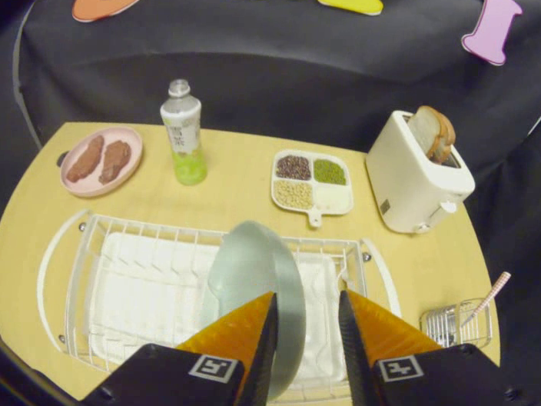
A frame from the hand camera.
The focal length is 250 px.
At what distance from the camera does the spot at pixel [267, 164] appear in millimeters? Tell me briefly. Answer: Roughly 550 mm from the viewpoint.
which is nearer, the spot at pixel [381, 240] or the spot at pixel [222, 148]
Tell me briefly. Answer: That's the spot at pixel [381, 240].
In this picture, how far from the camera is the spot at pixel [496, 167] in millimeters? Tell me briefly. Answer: That's 627 mm.
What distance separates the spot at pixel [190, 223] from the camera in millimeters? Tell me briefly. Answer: Its depth is about 430 mm.
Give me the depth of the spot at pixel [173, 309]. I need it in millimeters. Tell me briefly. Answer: The camera is 316 mm from the spot at pixel [173, 309].
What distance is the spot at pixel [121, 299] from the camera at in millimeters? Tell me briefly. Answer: I'd estimate 309 mm.
